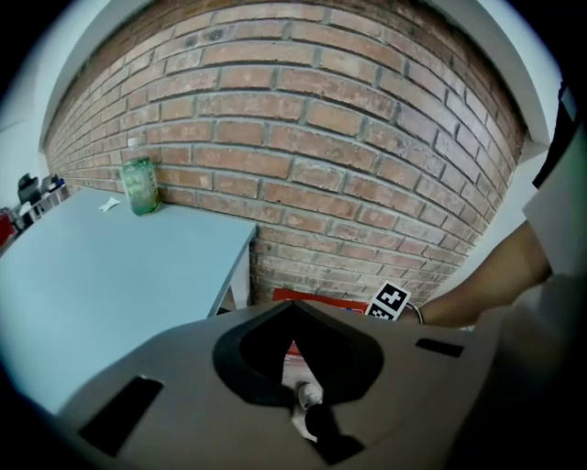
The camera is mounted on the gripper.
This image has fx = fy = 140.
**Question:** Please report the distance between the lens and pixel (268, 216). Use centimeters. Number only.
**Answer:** 35.1

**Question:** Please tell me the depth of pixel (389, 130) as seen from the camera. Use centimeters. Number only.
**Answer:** 21.3

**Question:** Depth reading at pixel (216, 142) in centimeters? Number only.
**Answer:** 25.4

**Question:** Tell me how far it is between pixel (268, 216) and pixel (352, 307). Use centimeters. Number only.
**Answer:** 42.4

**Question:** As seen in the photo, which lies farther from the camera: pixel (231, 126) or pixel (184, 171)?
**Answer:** pixel (184, 171)

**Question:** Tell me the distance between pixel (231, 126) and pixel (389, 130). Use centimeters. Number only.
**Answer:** 32.9

